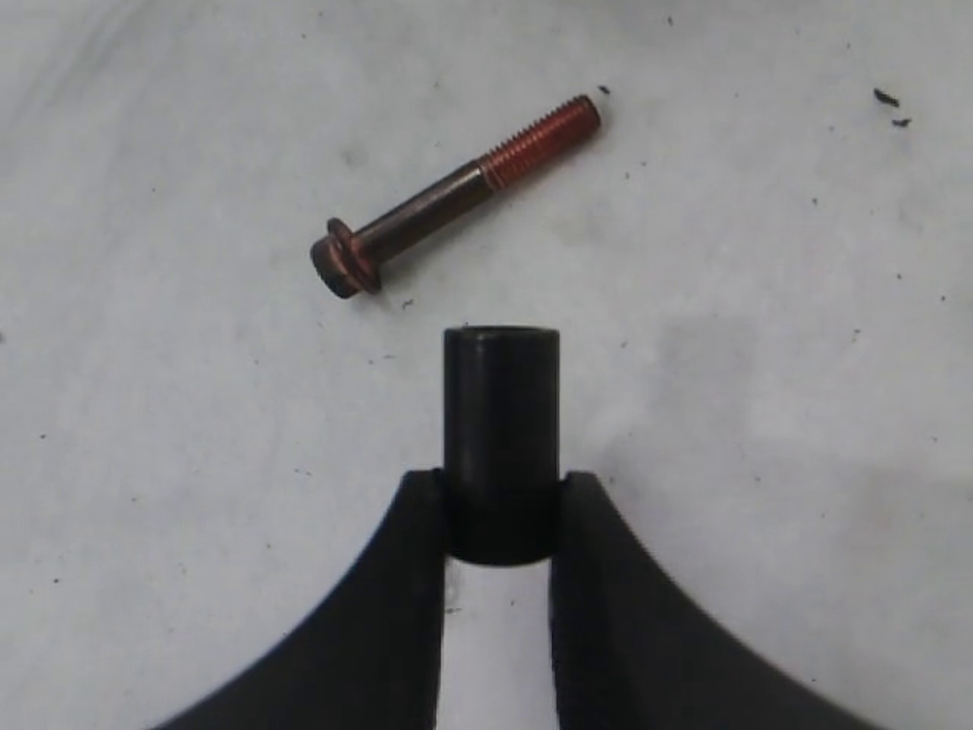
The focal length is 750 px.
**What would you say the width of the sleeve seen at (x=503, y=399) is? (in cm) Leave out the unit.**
1.8

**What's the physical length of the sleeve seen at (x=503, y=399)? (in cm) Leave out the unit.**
3.5

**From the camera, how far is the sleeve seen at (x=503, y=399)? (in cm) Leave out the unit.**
11.3

